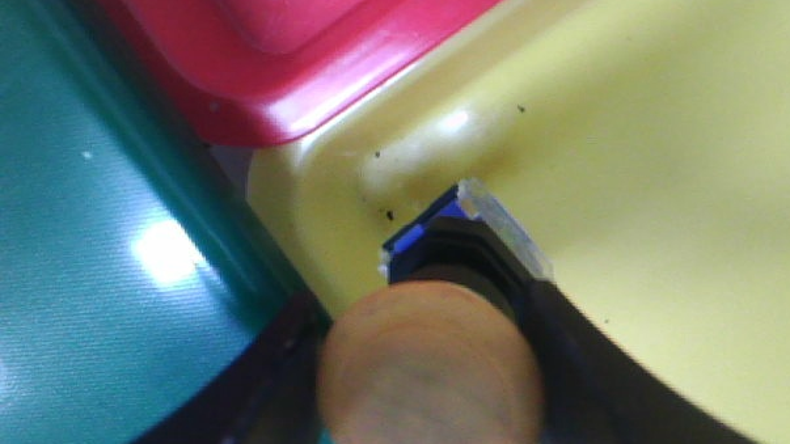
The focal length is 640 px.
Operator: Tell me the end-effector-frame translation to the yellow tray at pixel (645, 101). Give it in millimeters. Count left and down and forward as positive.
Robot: -63, -21, 84
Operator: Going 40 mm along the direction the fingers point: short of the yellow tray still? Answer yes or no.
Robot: Yes.
